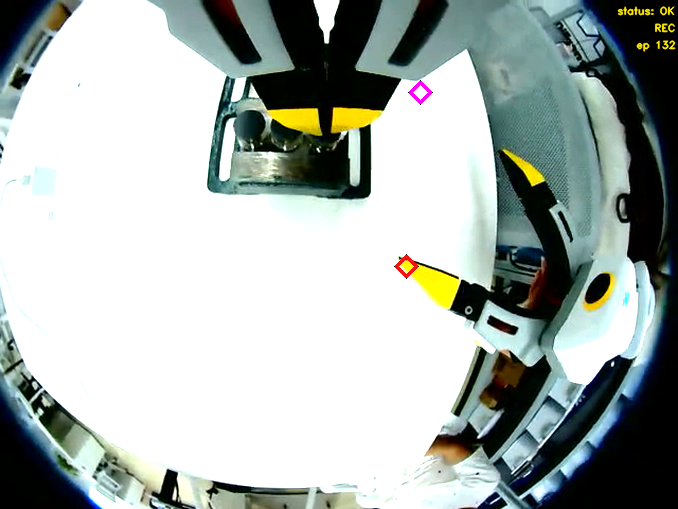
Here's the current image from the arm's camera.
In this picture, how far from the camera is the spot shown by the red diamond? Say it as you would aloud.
Six inches.
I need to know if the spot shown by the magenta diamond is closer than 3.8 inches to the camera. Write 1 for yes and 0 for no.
0
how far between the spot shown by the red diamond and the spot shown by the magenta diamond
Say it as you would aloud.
Eight inches.
